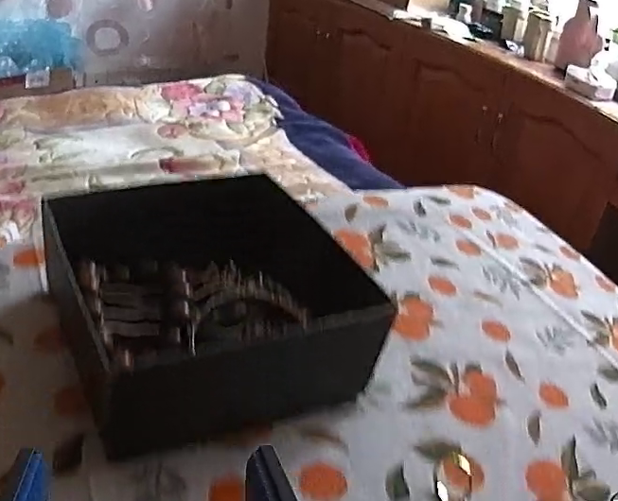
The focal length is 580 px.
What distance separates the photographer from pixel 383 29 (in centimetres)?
178.3

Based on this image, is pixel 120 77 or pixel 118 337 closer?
pixel 118 337

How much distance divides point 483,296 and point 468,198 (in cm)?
15.3

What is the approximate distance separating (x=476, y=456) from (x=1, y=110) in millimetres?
1274

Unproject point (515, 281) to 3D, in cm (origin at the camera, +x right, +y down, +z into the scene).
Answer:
(15.2, 1.8, 40.8)

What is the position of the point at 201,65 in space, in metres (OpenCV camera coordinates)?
(-0.386, -0.722, 2.158)

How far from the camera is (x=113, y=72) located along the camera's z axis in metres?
1.982

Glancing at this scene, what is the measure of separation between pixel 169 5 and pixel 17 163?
119.6 cm

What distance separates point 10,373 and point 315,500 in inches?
5.90

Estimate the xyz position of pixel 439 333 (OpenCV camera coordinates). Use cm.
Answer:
(7.8, 4.6, 33.6)

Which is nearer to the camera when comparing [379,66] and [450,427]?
[450,427]

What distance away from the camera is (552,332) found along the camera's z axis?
14.39 inches

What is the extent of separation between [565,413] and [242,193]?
0.730 ft

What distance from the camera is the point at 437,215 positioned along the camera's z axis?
0.464 metres

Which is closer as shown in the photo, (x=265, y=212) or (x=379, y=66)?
(x=265, y=212)

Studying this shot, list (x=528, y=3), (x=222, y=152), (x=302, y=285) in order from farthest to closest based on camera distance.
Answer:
1. (x=528, y=3)
2. (x=222, y=152)
3. (x=302, y=285)

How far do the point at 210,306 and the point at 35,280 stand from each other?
0.108 m

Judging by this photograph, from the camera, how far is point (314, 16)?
2.040 m

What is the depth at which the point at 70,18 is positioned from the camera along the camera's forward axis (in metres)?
1.821

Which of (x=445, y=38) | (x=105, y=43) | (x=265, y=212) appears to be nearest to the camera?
(x=265, y=212)

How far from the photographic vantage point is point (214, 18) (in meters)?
2.088

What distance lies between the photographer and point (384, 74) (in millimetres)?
1828

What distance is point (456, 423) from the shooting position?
10.92 inches
